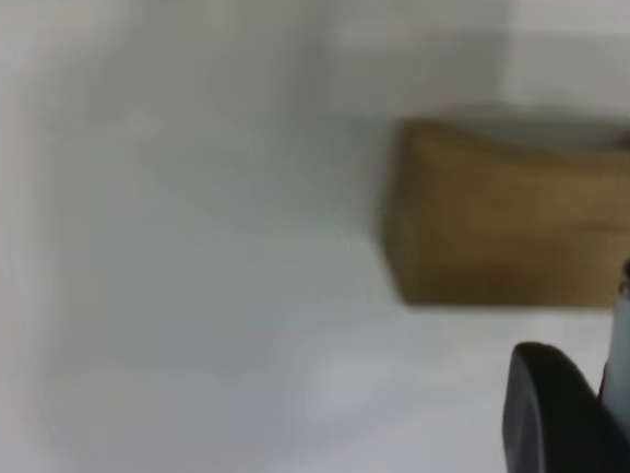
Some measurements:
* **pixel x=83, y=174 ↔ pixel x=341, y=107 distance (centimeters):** 5.5
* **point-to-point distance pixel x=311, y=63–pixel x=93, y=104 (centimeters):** 4.4
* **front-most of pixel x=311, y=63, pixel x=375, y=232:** pixel x=311, y=63
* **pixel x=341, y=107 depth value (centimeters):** 13.9
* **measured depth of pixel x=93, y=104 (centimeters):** 13.4
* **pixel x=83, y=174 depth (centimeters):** 14.0
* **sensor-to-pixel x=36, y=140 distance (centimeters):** 13.6
